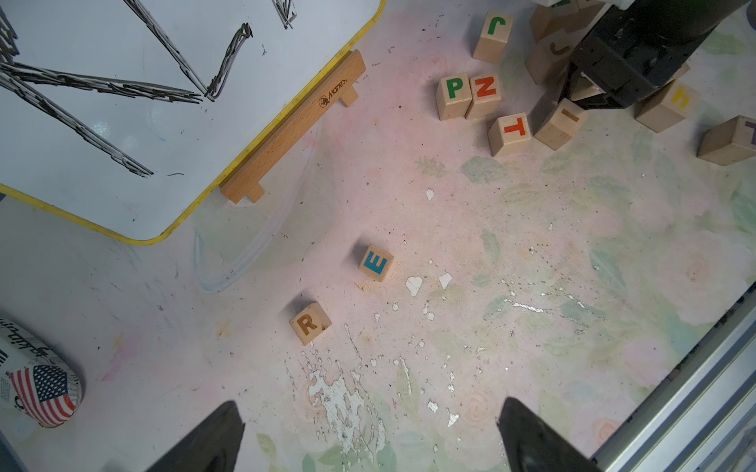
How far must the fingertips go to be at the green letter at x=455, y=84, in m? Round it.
About 0.30 m from the green letter at x=455, y=84.
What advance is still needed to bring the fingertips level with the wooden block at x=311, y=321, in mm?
Something like 155 mm.
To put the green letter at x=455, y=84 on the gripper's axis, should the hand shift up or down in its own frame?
You'd move up.
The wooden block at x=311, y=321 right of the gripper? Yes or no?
No
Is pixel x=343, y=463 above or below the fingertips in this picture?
In the picture, pixel x=343, y=463 is below the fingertips.
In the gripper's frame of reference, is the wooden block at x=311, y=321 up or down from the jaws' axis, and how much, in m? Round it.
It's 0.10 m down in the gripper's frame.
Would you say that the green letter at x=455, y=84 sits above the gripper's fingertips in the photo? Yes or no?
Yes.
